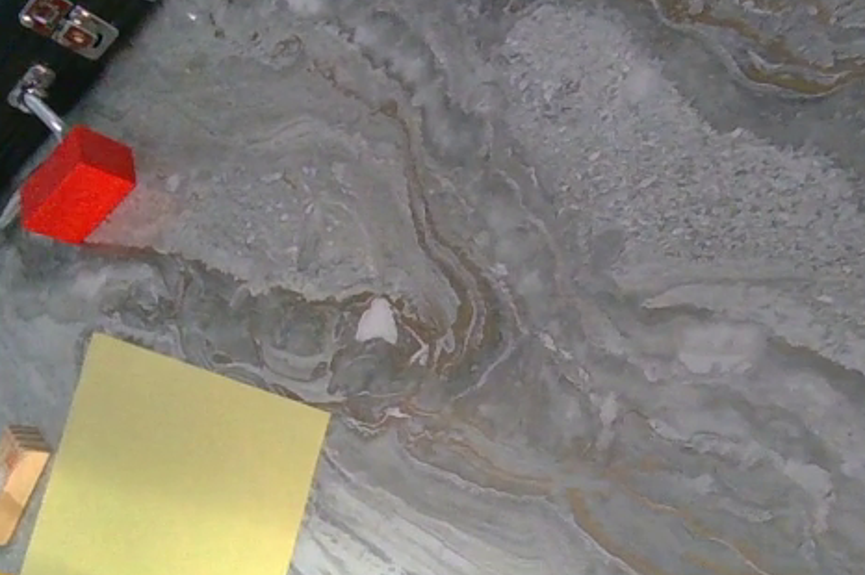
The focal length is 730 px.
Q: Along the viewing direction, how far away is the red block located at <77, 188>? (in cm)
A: Approximately 38.1 cm.
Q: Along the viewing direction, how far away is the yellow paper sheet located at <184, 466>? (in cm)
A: Approximately 32.3 cm.
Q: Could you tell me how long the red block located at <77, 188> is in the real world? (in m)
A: Maybe 0.067 m.
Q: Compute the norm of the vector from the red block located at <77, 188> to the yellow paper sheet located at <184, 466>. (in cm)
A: Straight line: 17.4 cm.
